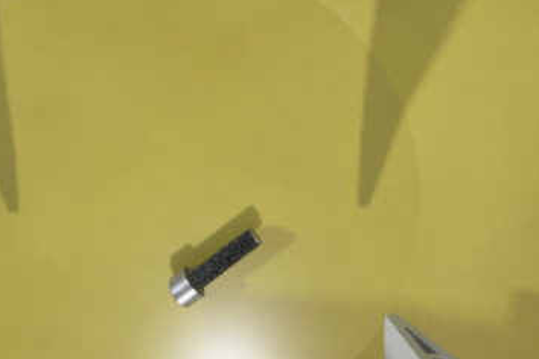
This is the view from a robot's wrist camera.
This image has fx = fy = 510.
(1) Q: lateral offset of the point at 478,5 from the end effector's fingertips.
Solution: 0.07 metres to the right.
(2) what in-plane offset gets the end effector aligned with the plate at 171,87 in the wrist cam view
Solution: 0.00 metres to the left and 0.06 metres up.
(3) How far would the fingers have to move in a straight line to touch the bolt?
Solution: 0.03 metres.
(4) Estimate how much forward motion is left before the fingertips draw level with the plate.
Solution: 0.03 metres.
